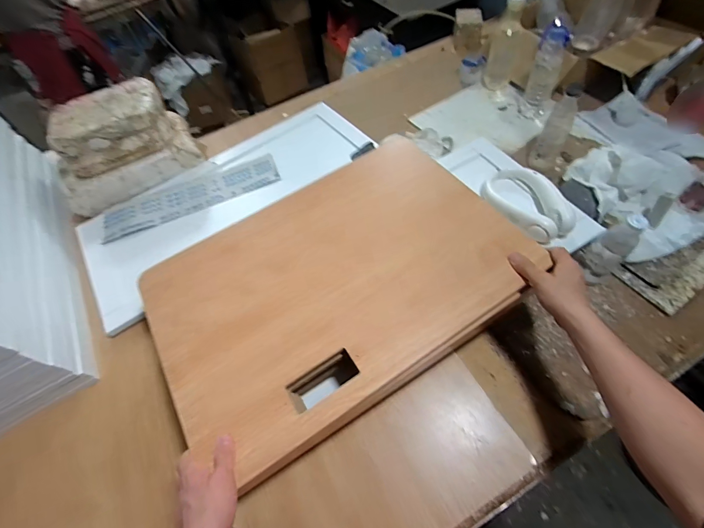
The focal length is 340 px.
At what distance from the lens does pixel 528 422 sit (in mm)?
565

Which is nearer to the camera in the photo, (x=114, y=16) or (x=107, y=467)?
(x=107, y=467)

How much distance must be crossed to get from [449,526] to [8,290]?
79.9 cm

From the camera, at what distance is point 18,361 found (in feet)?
1.755

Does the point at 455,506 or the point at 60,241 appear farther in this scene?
the point at 60,241

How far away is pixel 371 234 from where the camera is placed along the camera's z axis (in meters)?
0.571

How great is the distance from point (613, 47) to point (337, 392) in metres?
1.060

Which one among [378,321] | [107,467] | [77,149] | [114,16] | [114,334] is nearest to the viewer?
[378,321]

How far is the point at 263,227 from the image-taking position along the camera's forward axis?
23.08 inches

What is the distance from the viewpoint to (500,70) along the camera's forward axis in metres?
0.987

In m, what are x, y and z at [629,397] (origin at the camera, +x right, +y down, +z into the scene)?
(0.311, 0.149, 0.383)

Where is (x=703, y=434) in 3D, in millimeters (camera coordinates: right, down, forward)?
(349, 169, 339)

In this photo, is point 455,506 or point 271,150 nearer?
point 455,506

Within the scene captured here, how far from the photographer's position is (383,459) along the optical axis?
0.551 m

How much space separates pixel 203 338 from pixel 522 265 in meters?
0.493

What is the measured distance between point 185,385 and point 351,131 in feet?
2.402

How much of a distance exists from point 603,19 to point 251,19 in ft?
7.279

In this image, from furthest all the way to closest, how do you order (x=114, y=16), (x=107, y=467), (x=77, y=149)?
(x=114, y=16)
(x=77, y=149)
(x=107, y=467)

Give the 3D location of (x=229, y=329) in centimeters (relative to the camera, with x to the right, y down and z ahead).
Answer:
(-18.9, 10.1, 52.7)

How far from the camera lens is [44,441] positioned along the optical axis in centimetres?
62.0

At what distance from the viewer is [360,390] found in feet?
1.474

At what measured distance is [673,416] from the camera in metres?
0.355

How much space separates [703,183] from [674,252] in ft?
0.493
